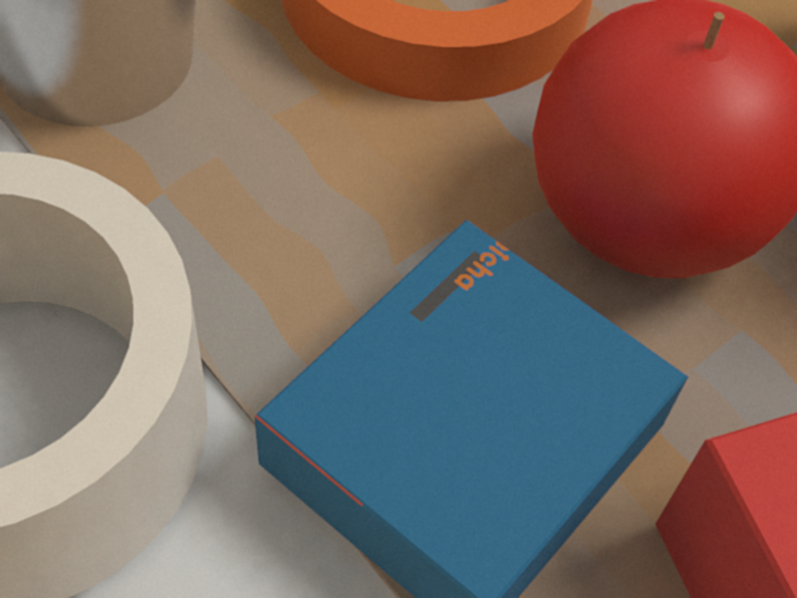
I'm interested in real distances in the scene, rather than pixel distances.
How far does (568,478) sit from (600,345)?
3.9 cm

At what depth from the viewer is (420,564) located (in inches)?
10.76

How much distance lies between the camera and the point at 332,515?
294 mm

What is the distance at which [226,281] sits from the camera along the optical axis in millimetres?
340

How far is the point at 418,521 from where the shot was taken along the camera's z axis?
0.896 feet

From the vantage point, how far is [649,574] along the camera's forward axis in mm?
299

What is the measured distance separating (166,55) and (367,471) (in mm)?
151

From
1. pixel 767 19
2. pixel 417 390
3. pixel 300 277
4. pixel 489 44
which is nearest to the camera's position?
pixel 417 390

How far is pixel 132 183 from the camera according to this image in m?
0.357

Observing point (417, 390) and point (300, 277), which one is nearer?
point (417, 390)

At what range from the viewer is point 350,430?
285 millimetres

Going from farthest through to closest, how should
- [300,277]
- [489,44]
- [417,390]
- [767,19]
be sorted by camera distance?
[767,19]
[489,44]
[300,277]
[417,390]

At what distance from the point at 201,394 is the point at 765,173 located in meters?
0.151

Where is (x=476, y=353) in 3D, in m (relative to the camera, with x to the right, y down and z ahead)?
(0.019, 0.014, 0.299)

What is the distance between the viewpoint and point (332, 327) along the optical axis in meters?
0.333

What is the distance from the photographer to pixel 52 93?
0.353 meters

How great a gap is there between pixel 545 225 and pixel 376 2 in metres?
0.087

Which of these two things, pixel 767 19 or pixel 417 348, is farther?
pixel 767 19

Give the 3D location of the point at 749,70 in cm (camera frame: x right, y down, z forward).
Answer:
(8.8, -5.7, 30.0)

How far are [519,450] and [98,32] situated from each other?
16.3 cm

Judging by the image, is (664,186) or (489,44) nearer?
(664,186)

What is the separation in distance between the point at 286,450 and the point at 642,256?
0.349 feet

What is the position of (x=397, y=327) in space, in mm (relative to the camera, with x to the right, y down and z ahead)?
(0, 7, 302)
